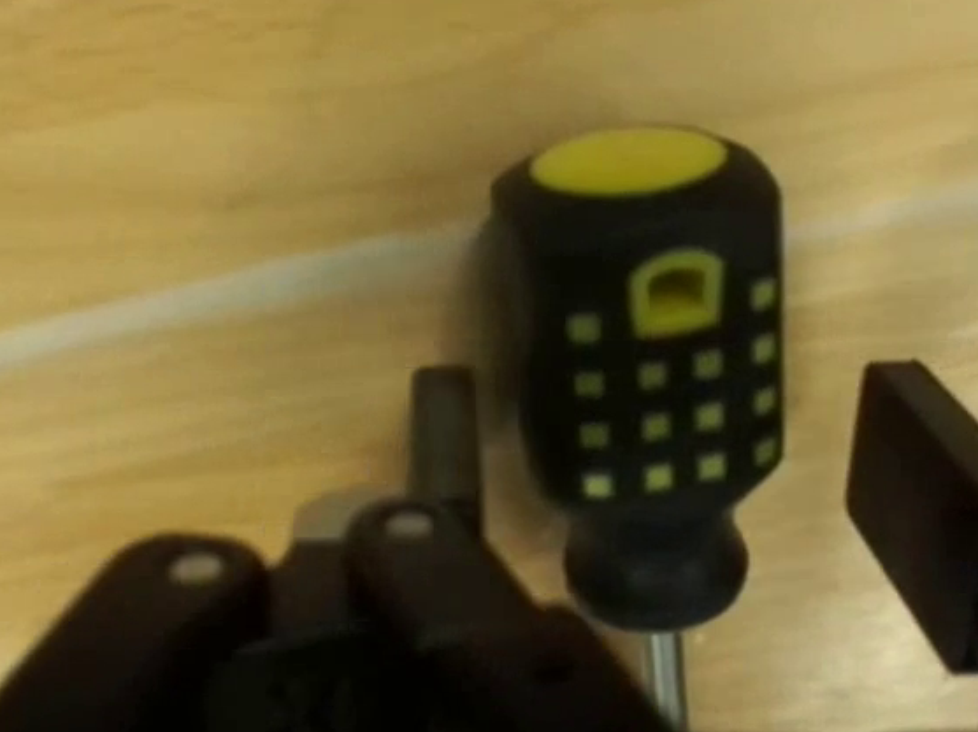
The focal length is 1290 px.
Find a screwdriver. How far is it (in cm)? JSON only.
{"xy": [634, 215], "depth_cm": 15.6}
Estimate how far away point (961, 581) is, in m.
0.136
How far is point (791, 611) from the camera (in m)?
0.212
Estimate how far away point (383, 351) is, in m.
0.188
